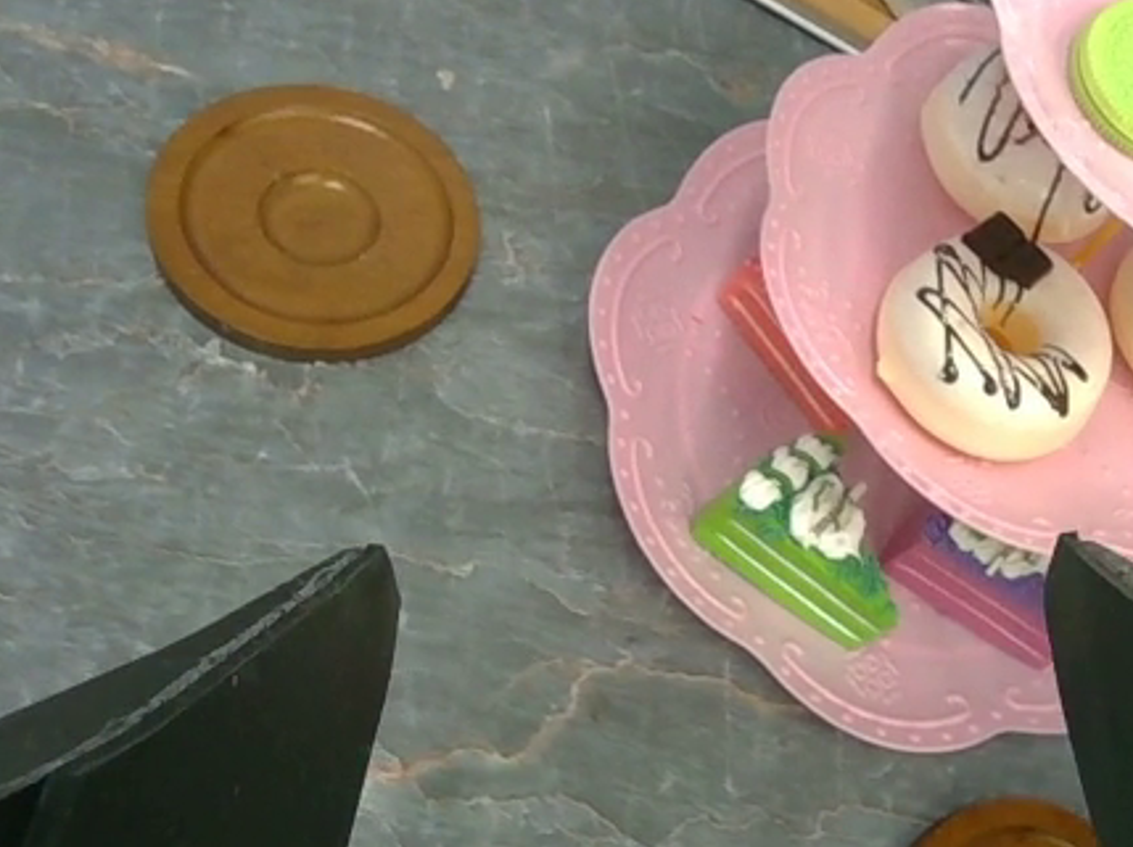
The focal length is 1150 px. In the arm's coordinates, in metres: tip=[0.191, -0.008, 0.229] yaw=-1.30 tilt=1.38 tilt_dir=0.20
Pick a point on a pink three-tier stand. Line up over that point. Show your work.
Pink three-tier stand: pixel (653, 365)
Where the gripper would land: (470, 829)
Offset right in the image ~ 0.047 m
Offset up in the image ~ 0.161 m
Image right, in the arm's axes = (cos(yaw), sin(yaw)) = (cos(-1.30), sin(-1.30)) = (0.267, -0.964)
Image up, in the arm's axes = (-sin(yaw), cos(yaw)) = (0.964, 0.267)
Move = offset right * image right + offset up * image up = 0.047 * (0.267, -0.964) + 0.161 * (0.964, 0.267) = (0.168, -0.002) m
Target = tip + move = (0.191, -0.008) + (0.168, -0.002) = (0.359, -0.010) m
Length of the move = sqrt(0.168**2 + (-0.002)**2) = 0.168 m
Lined up before the move (within 0.02 m)? 0.168 >= 0.02, so no
